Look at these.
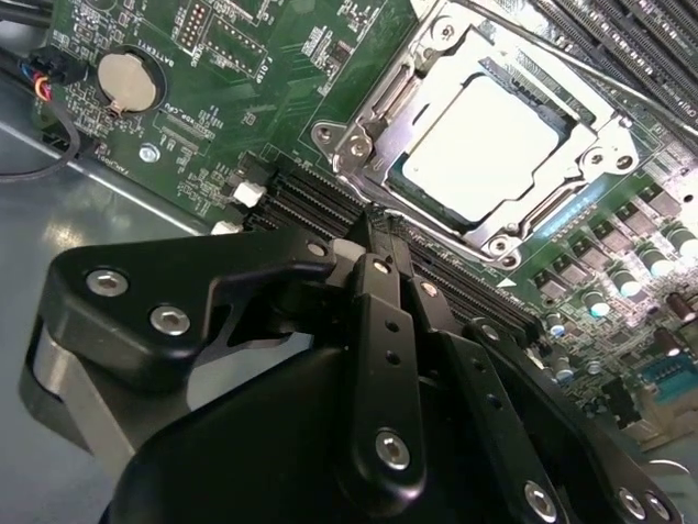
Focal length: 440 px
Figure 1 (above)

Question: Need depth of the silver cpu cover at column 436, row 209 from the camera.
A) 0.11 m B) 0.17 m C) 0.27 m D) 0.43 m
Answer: B)

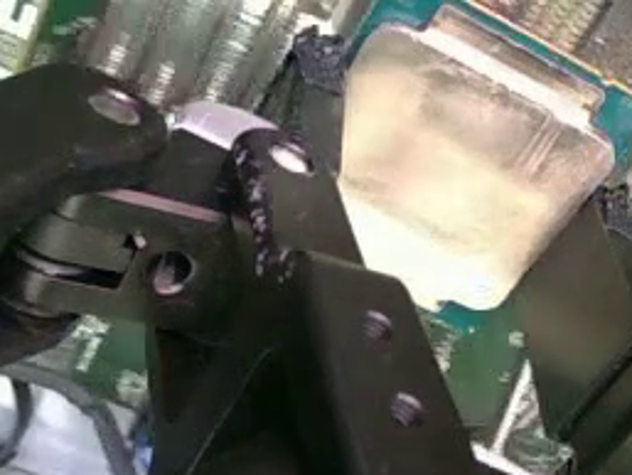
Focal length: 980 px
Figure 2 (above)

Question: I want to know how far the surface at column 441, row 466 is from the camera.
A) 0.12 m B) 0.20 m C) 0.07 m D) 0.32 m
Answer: C)

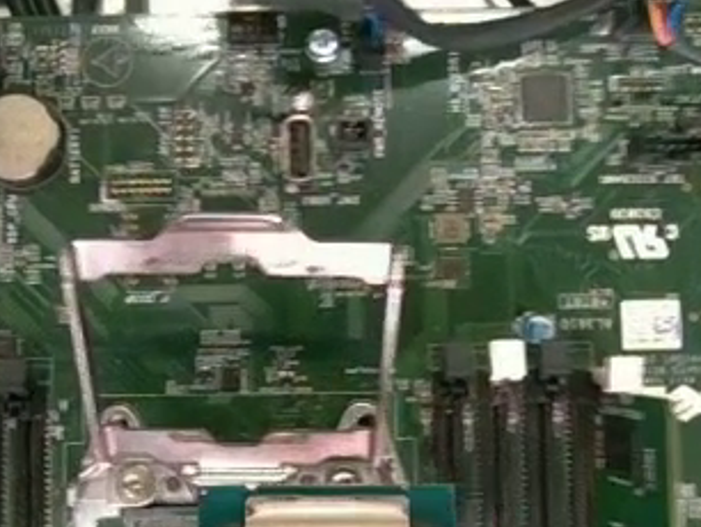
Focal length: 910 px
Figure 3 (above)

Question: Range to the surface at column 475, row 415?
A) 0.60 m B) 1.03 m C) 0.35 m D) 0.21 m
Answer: D)

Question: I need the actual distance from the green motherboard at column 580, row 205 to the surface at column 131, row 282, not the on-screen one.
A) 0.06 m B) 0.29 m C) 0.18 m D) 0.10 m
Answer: D)

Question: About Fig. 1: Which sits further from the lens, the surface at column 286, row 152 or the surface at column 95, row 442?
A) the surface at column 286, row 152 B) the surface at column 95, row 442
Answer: A)

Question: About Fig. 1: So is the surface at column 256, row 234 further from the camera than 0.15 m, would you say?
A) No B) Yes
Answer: A)

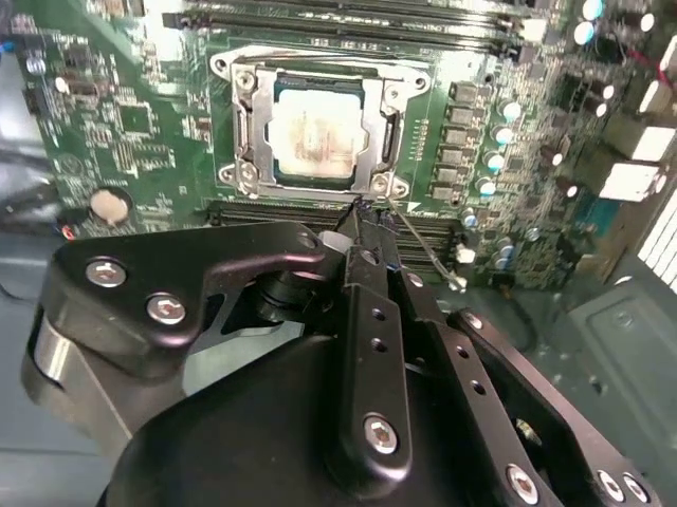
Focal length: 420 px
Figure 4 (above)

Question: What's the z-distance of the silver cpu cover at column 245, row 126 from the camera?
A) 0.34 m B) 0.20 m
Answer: B)

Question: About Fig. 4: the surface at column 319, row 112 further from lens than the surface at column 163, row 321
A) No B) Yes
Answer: B)

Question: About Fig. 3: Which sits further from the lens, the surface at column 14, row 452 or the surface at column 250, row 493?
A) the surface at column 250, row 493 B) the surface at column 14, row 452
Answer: B)

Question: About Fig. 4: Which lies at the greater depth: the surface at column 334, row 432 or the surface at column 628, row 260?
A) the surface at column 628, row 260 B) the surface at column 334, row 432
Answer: A)

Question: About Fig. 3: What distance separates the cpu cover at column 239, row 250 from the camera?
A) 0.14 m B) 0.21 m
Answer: B)

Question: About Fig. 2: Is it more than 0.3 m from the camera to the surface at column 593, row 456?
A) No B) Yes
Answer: A)

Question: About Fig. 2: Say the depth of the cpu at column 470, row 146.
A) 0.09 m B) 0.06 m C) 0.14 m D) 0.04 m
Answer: C)

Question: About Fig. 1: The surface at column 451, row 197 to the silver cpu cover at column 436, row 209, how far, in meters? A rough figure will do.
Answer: 0.01 m

